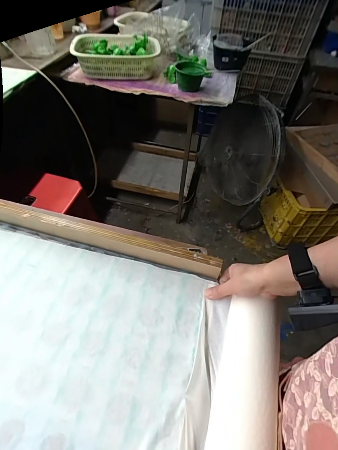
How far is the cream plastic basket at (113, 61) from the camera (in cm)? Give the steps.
Edges: (69, 49), (160, 53)
Physical size: about 33.6 cm
Size in pixels = sqrt((160 - 69)^2 + (53 - 49)^2) = 91 px
Focal length: about 260 px
Distance = focal length * physical size / size in pixels = 260 * 33.6 / 91 = 96.0 cm
